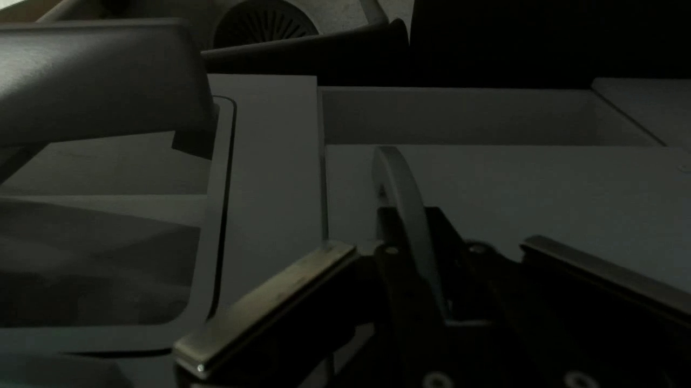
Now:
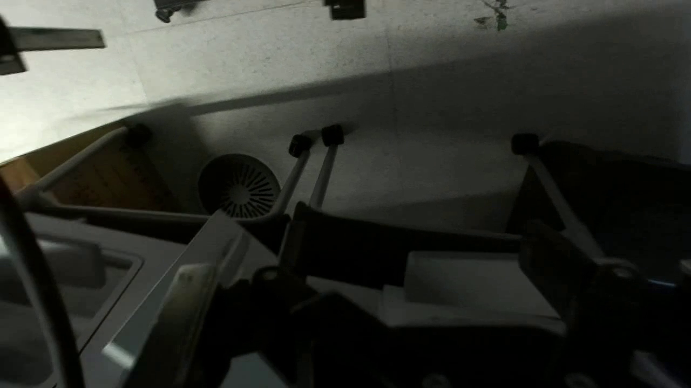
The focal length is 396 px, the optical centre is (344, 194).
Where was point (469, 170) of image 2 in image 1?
out of view
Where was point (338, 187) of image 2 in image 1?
hidden
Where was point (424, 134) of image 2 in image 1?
out of view
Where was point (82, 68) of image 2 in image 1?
out of view
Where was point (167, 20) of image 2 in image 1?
out of view
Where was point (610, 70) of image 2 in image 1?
out of view
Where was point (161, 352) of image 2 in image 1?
on the gripper
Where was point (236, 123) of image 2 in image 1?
out of view
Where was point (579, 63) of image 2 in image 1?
out of view
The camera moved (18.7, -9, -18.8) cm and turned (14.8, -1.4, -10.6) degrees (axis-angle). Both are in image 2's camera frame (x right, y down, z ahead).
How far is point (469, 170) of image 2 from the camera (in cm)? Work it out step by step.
Same point in image 1: out of view, so can't triangulate
Estimated depth: about 100.6 cm
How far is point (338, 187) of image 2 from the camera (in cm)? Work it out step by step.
Same point in image 1: hidden, so can't triangulate
Estimated depth: about 107.1 cm
